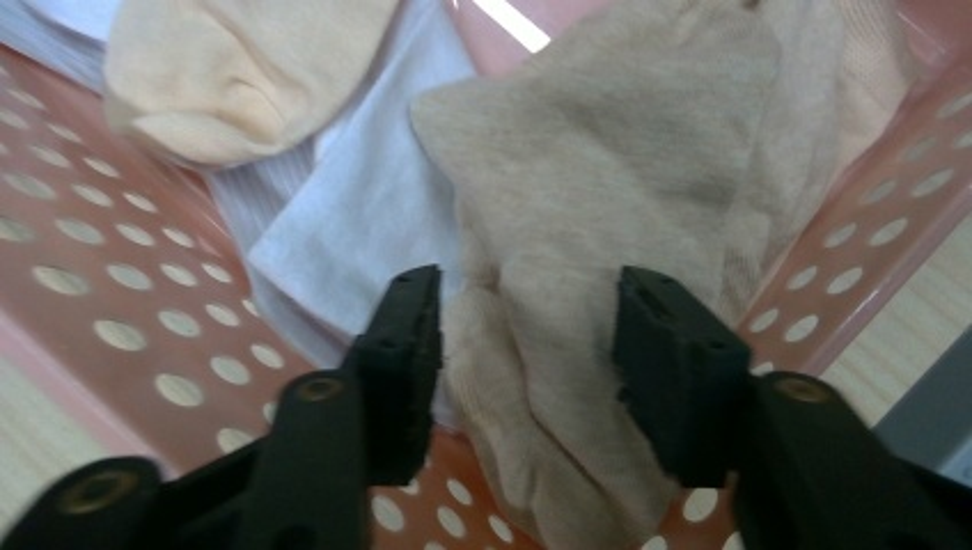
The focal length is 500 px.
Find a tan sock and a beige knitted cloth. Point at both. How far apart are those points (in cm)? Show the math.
Tan sock: at (234, 74), depth ~ 13.7 cm
Beige knitted cloth: at (649, 152), depth ~ 10.8 cm
Difference in the image plane ~ 10.9 cm
Depth difference = 13.7 - 10.8 = 2.9 cm
Distance = sqrt(difference in the image plane**2 + depth difference**2) = sqrt(10.9**2 + 2.9**2) = 11.3 cm
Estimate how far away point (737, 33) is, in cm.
10.5
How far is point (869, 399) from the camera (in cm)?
15.2
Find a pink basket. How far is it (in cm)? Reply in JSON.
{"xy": [136, 338], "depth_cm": 9.3}
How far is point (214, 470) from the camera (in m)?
0.062
